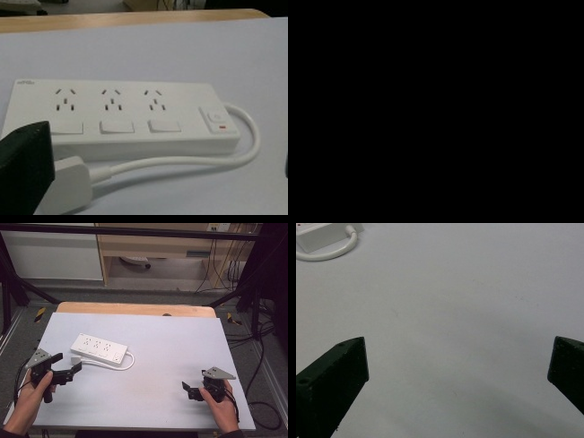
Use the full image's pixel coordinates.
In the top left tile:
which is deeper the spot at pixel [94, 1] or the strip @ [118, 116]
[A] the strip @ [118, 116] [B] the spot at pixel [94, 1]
[B] the spot at pixel [94, 1]
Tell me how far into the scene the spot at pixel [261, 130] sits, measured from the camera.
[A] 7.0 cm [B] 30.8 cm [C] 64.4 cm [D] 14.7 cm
[B] 30.8 cm
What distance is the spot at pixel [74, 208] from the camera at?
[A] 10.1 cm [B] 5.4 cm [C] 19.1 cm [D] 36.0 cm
[C] 19.1 cm
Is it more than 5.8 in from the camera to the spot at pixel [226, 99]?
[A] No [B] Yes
[B] Yes
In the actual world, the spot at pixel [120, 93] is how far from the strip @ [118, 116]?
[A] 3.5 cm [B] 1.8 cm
[A] 3.5 cm
